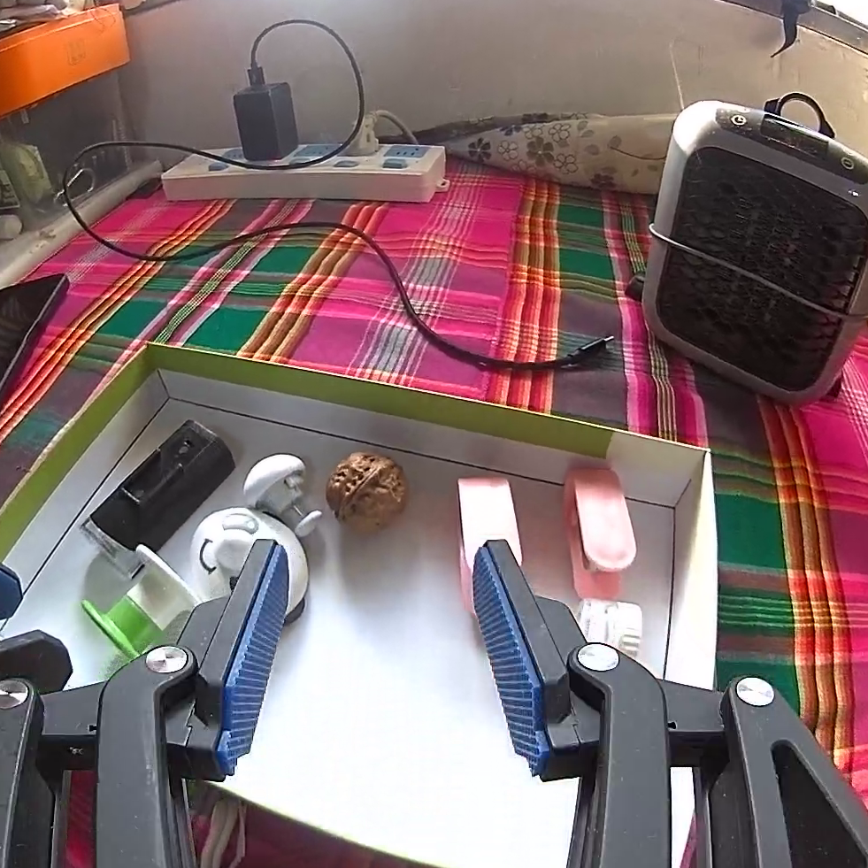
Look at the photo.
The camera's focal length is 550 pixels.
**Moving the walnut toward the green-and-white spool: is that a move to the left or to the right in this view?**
left

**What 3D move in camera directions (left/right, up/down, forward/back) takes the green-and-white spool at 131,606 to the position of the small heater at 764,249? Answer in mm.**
right 250; up 135; forward 36

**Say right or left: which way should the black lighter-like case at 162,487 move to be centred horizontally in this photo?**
right

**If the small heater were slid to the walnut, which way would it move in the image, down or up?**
down

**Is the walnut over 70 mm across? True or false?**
false

